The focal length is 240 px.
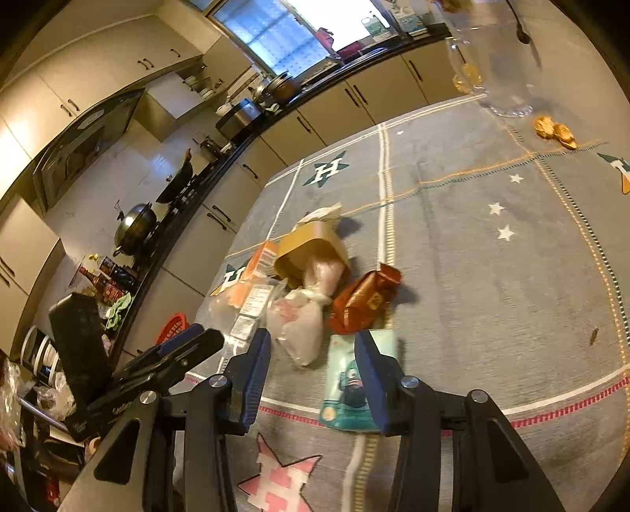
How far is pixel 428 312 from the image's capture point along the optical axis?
170 millimetres

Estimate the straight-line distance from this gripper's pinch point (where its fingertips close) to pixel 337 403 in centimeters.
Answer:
6.5

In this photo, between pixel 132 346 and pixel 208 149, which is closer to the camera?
pixel 132 346

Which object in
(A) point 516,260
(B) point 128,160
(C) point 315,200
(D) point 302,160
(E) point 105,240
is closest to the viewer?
(A) point 516,260

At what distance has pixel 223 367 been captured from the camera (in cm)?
28.0

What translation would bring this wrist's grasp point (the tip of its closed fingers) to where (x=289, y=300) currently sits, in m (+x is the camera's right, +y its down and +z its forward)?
(-0.019, -0.011, 0.082)

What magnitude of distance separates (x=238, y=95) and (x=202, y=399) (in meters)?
2.353

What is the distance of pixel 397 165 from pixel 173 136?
1939mm

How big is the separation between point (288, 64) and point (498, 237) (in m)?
2.216

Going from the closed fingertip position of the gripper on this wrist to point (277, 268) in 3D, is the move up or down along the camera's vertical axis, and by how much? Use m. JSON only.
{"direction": "up", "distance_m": 0.040}

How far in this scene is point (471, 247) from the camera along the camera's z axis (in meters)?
0.173

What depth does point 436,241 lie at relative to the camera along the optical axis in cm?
20.0

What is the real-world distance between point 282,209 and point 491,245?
365 millimetres

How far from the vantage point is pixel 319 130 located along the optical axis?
53.97 inches

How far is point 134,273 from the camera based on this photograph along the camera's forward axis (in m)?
0.993

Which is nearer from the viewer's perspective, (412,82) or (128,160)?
(412,82)

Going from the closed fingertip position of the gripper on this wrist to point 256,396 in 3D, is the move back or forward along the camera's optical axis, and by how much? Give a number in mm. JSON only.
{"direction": "back", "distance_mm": 49}

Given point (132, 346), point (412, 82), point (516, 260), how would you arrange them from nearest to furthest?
point (516, 260), point (132, 346), point (412, 82)

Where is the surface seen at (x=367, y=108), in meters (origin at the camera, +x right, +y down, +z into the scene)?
(0.336, -0.966, 1.159)

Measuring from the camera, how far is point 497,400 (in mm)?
101

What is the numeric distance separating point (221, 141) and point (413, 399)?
2227 mm

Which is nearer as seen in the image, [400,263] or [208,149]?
[400,263]

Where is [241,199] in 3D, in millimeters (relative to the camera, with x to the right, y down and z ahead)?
(-394, -416, 1302)

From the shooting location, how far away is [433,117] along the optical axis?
324mm

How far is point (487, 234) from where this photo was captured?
168 millimetres

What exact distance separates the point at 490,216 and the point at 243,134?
173.7 cm

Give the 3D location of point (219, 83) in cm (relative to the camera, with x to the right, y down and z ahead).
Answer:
(-81.3, -169.0, 155.3)
